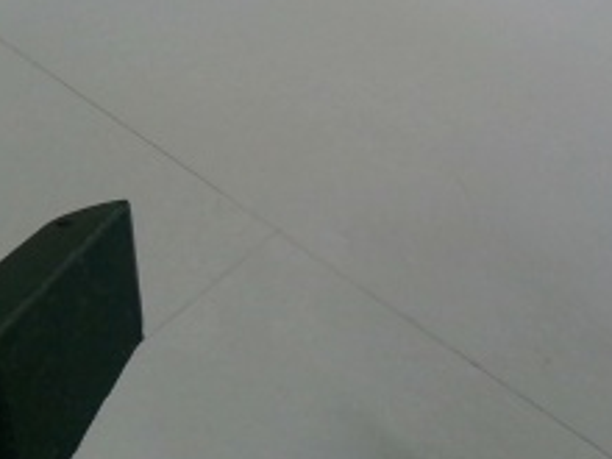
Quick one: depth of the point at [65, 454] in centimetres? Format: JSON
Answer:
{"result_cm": 7.8}
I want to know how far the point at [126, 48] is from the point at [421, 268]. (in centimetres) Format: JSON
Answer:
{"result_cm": 17.9}
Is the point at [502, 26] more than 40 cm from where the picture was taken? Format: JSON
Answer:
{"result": false}
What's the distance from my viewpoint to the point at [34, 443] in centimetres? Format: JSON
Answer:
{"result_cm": 7.0}
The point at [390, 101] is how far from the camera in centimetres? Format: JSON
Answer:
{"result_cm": 24.7}
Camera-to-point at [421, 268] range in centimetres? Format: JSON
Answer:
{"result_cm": 19.1}
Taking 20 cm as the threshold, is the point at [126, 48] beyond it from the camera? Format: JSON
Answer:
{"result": true}
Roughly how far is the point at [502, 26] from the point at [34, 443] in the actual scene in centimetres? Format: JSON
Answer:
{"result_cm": 27.4}
